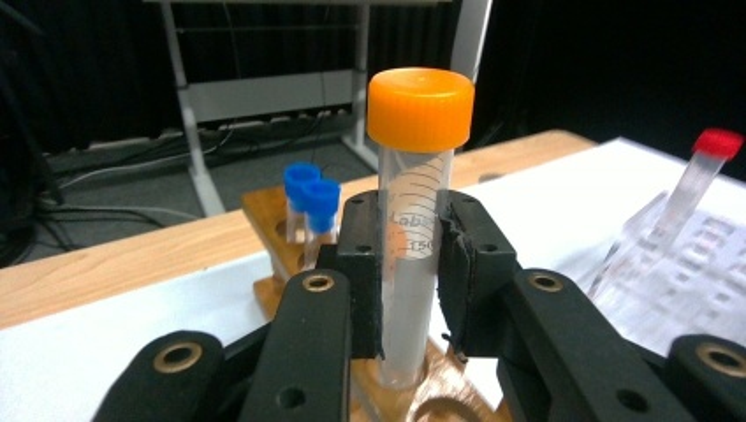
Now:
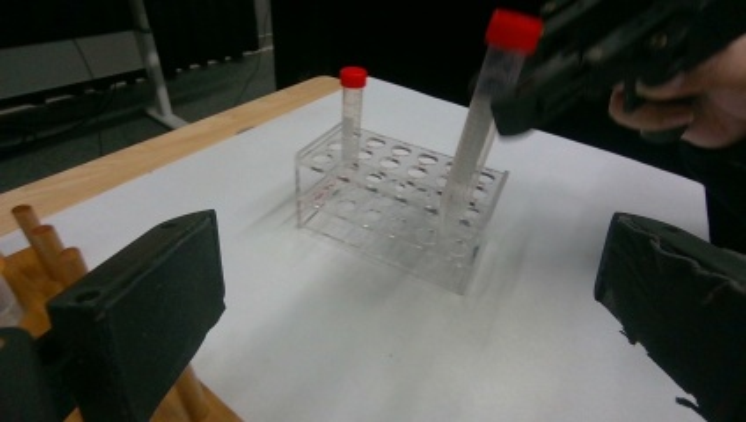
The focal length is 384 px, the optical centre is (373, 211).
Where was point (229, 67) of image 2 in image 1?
hidden
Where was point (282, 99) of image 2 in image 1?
[519, 150]
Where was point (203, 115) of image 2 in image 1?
hidden
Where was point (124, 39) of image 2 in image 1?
[344, 76]
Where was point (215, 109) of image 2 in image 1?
hidden
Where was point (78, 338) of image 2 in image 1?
on the gripper
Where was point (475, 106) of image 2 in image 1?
moved
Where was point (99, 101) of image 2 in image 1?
[307, 125]
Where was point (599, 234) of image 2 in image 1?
out of view
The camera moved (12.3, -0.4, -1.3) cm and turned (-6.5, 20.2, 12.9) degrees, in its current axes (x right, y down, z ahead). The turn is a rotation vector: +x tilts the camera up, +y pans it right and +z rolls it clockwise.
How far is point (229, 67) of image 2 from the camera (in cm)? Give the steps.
In image 1: hidden, so can't triangulate
Depth by eye ≈ 238.8 cm
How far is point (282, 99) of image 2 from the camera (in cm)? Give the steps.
In image 1: (519, 150)
Lens distortion: small
Without the rotation = (519, 150) rotated by (6.5, -20.2, -12.9) degrees = (359, 94)
Disparity in x = 359 - 282 = 77 px
Pixels from centre = 359 - 373 = -14 px
Depth = (focal length · move right - pixels from centre · move ahead) / disparity = (384 · 12.3 - (-14) · (-1.3)) / 77 = (4723.2 - 18.2) / 77 = 4705 / 77 = 61.1 cm
